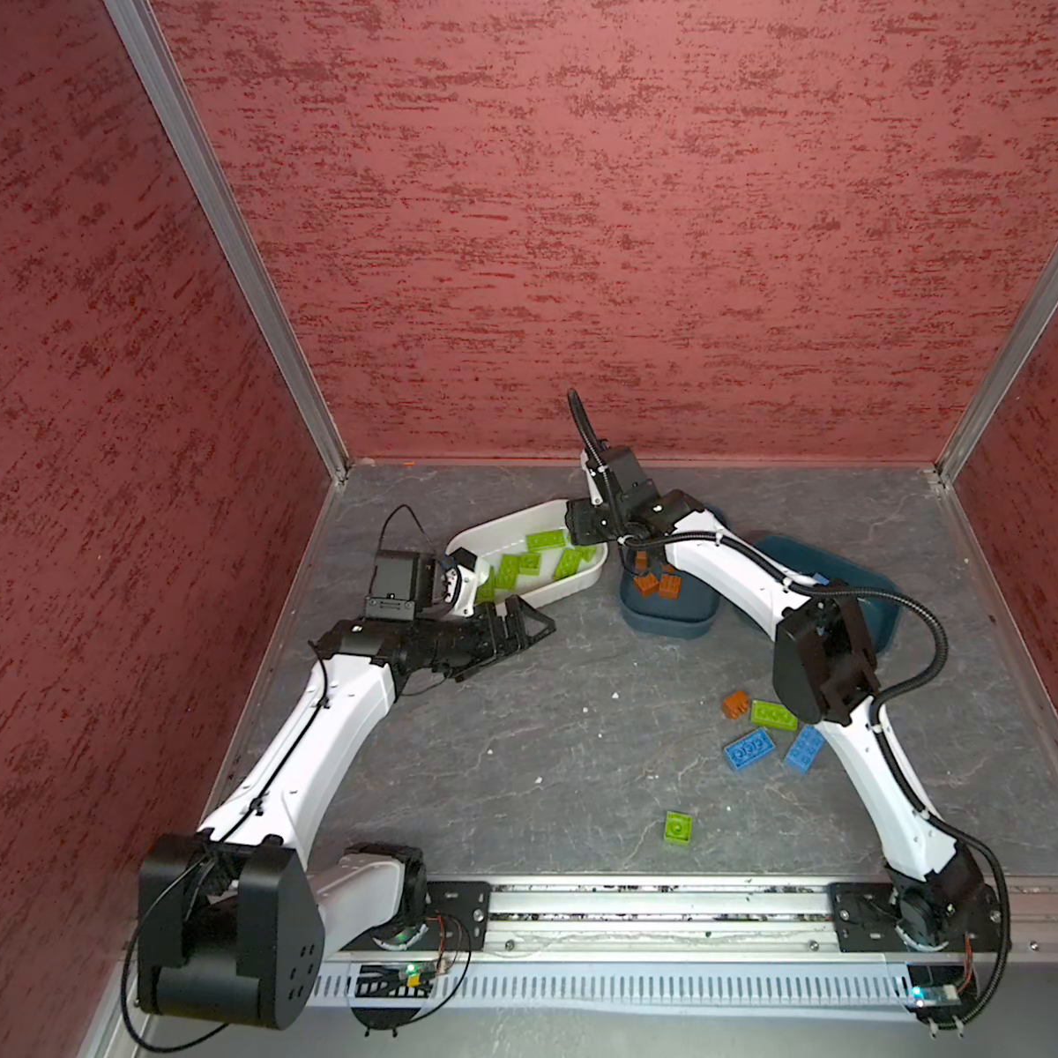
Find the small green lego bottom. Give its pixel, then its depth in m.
(679, 827), 0.834 m
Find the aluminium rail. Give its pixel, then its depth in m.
(1052, 920), 0.769 m
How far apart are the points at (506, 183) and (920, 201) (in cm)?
57.8
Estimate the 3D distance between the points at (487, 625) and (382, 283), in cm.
59.6
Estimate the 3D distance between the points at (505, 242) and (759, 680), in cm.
75.0
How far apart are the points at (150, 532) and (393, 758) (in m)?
0.418
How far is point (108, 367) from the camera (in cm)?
70.6
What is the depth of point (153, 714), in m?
0.776
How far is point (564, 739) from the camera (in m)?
0.895
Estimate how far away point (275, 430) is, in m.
1.069
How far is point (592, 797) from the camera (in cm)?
84.5
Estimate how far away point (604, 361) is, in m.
1.096
